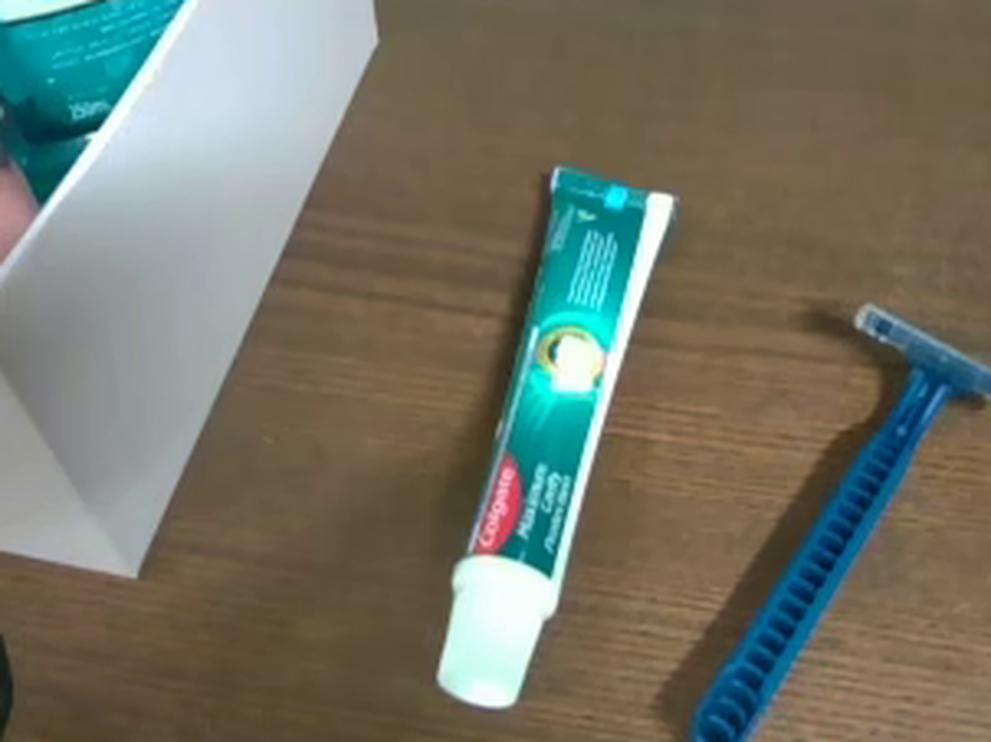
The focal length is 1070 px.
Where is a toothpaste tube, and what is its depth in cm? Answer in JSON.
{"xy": [608, 221], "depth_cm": 28.3}
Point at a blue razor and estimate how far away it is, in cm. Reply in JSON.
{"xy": [953, 372], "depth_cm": 25.3}
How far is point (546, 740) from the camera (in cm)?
20.7
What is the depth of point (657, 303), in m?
0.279
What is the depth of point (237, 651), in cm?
21.8
